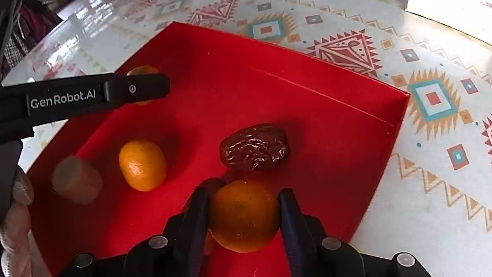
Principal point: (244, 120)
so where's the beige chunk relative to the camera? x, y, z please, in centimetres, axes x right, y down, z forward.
(-12.2, 3.9, 15.7)
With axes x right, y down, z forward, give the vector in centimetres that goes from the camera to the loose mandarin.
(-6.2, 2.3, 15.2)
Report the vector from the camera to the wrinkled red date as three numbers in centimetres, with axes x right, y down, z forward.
(0.8, 1.1, 15.2)
